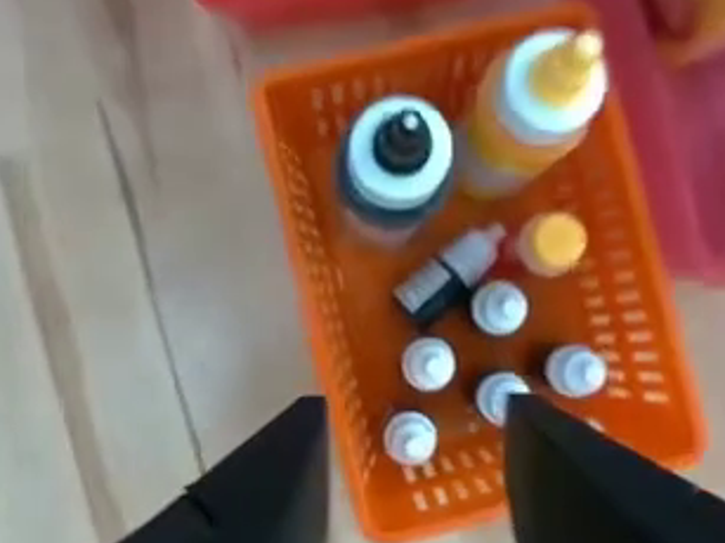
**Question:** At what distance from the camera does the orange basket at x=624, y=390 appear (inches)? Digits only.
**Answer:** 10.7

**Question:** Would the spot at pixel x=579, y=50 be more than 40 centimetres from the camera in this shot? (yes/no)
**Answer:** no

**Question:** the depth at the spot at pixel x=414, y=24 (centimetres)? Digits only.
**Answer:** 30.4

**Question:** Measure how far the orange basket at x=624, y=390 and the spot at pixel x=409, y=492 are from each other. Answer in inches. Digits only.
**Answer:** 3.4

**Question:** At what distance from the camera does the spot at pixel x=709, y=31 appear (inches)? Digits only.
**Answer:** 10.5

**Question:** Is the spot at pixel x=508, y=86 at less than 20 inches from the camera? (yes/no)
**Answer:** yes

